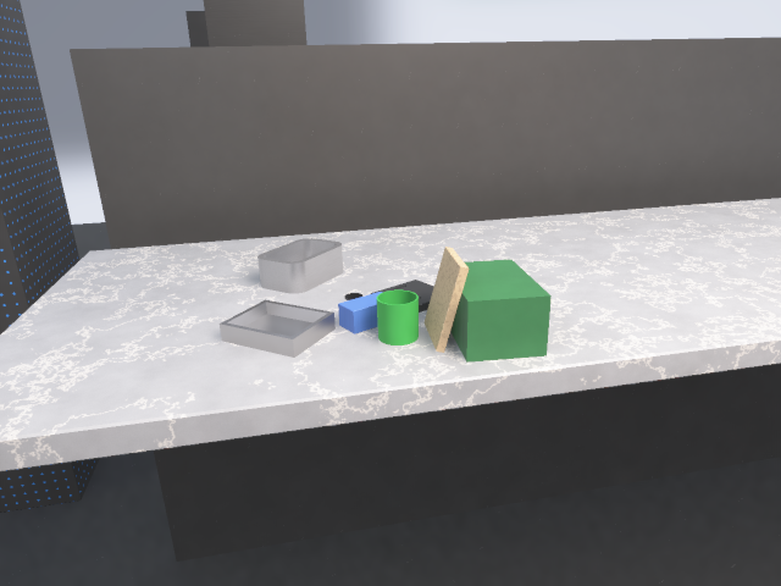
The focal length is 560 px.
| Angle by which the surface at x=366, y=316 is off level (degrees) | 90° |
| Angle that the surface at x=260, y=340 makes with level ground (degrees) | 89° |
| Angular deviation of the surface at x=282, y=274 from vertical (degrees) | 0° |
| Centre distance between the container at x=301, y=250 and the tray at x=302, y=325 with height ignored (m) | 0.18 m |
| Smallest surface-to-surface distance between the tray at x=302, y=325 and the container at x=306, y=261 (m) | 0.07 m |
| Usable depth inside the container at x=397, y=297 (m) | 0.04 m |
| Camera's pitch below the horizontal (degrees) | 21° |
